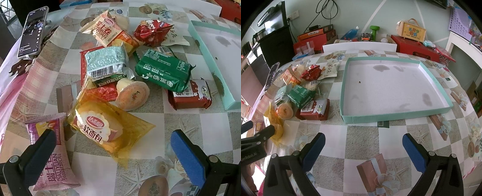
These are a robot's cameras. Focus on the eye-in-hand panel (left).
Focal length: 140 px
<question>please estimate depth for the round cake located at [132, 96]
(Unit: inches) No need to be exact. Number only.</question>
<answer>7</answer>
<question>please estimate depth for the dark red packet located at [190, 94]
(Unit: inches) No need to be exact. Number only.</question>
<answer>7</answer>
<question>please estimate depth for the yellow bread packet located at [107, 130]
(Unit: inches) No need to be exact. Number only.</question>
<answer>5</answer>
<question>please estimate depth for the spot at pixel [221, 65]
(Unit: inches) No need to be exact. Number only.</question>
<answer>9</answer>
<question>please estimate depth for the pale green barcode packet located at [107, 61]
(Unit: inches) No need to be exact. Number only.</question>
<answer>7</answer>
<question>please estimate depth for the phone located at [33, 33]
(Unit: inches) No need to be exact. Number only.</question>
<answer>10</answer>
